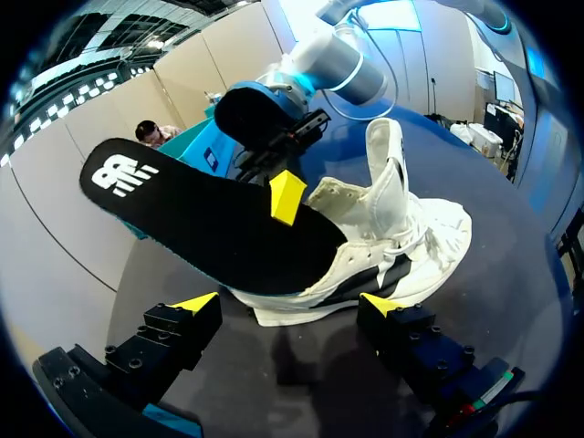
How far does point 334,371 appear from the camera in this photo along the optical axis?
0.493ft

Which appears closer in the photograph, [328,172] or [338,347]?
[338,347]

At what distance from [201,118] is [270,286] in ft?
9.149

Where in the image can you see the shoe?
(402, 228)

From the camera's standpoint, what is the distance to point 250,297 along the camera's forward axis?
167 millimetres

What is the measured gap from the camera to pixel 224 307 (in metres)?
0.239

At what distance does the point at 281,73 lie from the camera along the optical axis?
0.241 m

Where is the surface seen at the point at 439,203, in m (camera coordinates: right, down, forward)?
(0.161, -0.022, 0.163)

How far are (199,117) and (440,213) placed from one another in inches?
111.65

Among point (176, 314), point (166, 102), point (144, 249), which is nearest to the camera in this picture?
point (176, 314)

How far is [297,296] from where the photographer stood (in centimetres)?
14.7

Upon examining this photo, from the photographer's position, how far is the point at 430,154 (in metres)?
0.316

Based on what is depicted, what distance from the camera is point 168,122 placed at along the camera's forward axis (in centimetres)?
203.0

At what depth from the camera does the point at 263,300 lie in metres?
0.164

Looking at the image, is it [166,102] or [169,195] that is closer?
[169,195]

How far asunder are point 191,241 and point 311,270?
92 mm

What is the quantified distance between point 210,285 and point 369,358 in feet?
0.791

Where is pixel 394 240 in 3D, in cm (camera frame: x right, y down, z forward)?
(8.0, 1.3, 13.3)
